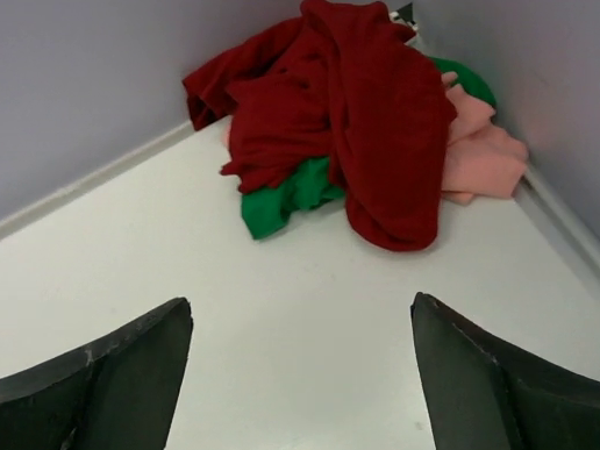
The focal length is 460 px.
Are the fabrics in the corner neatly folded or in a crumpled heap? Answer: They are in a crumpled heap.
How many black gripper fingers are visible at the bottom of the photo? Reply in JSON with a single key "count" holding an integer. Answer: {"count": 2}
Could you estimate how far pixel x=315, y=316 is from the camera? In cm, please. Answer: Approx. 46.1 cm.
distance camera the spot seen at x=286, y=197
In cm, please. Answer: Approx. 49.4 cm.
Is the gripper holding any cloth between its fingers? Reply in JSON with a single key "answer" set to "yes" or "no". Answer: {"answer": "no"}
